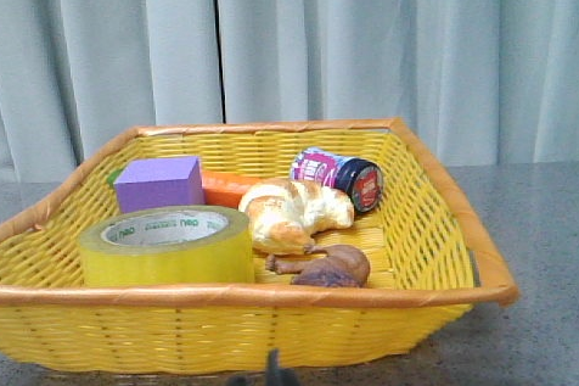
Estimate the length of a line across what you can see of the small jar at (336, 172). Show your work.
Actual span ≈ 8.7 cm
Edge pixels: (299, 152), (380, 196)
Span in the image = √((380 − 299)² + (196 − 152)²) = 92 px
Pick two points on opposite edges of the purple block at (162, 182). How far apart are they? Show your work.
Actual span ≈ 7.3 cm
Edge pixels: (114, 188), (201, 178)
Span in the image = √((201 − 114)² + (188 − 178)²) = 88 px
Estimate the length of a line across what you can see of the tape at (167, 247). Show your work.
Actual span ≈ 10.4 cm
Edge pixels: (79, 248), (251, 243)
Span in the image = √((251 − 79)² + (248 − 243)²) = 172 px
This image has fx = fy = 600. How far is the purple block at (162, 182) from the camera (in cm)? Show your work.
Depth = focal length × actual span ÷ span in the image = 600 × 7.3 ÷ 88 = 49.8 cm
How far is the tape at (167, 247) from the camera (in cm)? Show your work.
Depth = focal length × actual span ÷ span in the image = 600 × 10.4 ÷ 172 = 36.3 cm
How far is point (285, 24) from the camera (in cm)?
70.8
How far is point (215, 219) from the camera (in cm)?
41.1
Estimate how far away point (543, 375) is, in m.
0.304
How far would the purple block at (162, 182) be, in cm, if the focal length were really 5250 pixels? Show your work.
Depth = focal length × actual span ÷ span in the image = 5250 × 7.3 ÷ 88 = 435.5 cm
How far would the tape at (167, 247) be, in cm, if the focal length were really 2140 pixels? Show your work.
Depth = focal length × actual span ÷ span in the image = 2140 × 10.4 ÷ 172 = 129.4 cm
